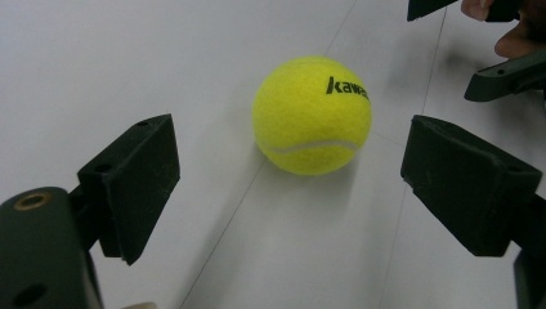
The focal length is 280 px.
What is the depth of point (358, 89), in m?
0.139
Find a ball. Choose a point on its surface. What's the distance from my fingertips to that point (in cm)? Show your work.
Where the fingertips would meet: pixel (285, 142), depth ≈ 10.8 cm
Ball: pixel (312, 115), depth ≈ 12.9 cm
Forward = object depth - fingertip depth = 12.9 - 10.8 = 2.1 cm
Right of the fingertips ≈ 1.3 cm
Down from the fingertips ≈ -1.3 cm
Straight-line distance = √(forward² + right² + down²) = √(2.1² + 1.3² + (-1.3)²) = 2.8 cm
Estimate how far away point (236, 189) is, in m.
0.167
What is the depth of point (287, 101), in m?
0.131
